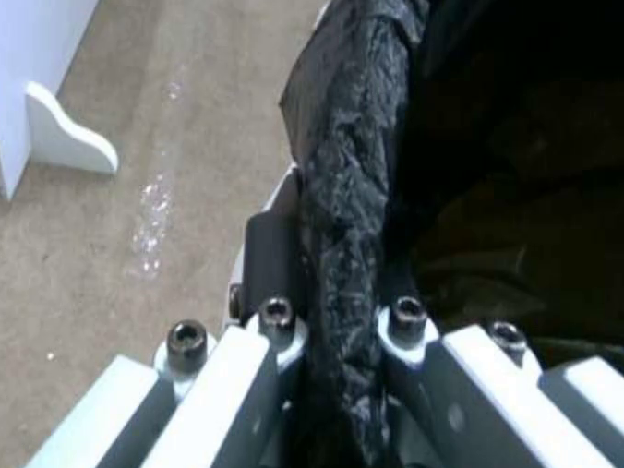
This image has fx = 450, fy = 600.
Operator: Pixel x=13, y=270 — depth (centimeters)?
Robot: 60.2 cm
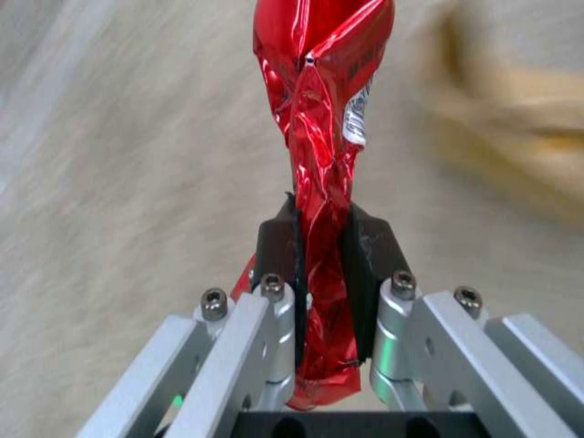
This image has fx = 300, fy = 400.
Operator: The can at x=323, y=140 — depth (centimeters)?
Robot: 10.5 cm
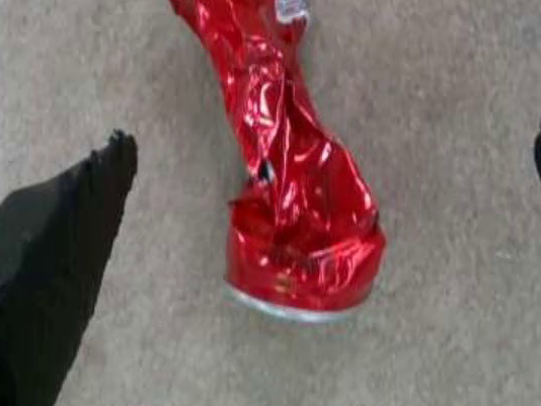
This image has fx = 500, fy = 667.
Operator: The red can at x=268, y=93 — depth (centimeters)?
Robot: 15.5 cm
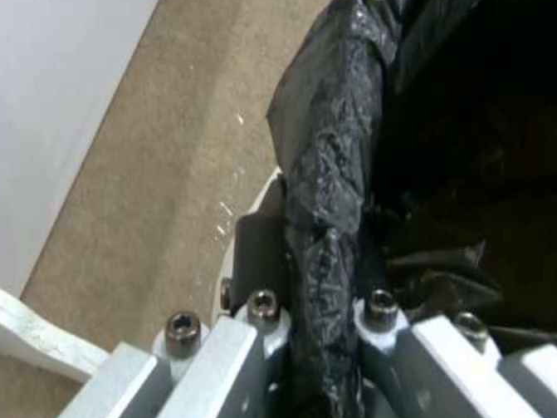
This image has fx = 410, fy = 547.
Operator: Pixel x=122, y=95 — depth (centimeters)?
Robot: 62.2 cm
